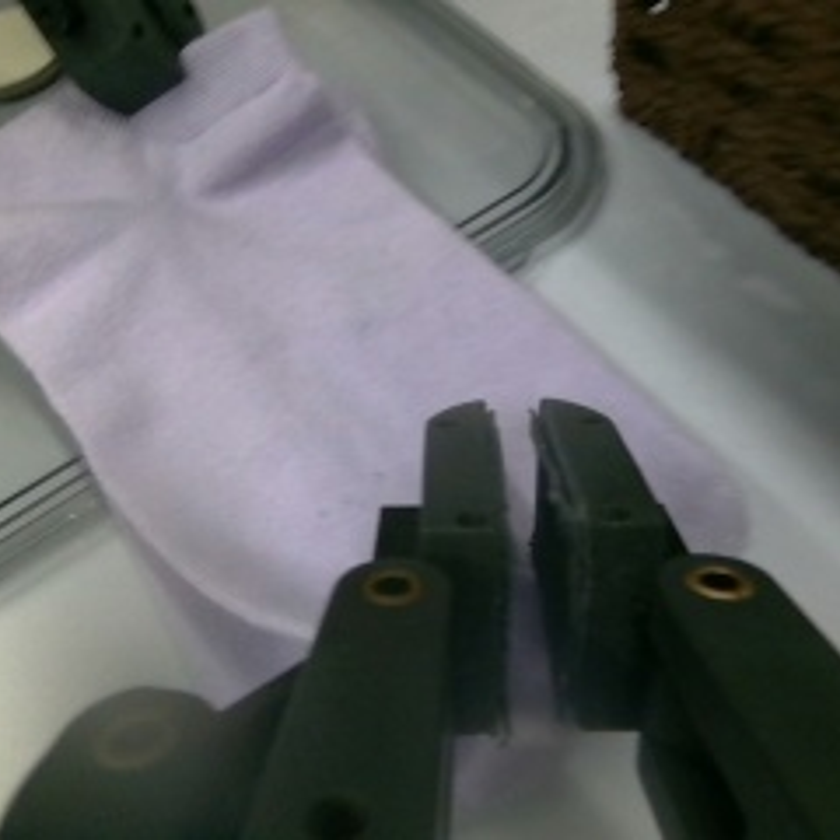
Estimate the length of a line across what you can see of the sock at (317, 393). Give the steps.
True size ≈ 7.9 cm
Edge pixels: (147, 565), (467, 242)
Size in pixels = √((467 − 147)² + (565 − 242)²) = 455 px
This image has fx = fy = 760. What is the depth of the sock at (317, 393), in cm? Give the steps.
Depth = focal length × true size ÷ size in pixels = 760 × 7.9 ÷ 455 = 13.2 cm
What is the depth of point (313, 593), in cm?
9.6
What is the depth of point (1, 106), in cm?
20.4
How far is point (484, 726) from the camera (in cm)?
7.1
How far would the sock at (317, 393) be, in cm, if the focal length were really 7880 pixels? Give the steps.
Depth = focal length × true size ÷ size in pixels = 7880 × 7.9 ÷ 455 = 136.8 cm
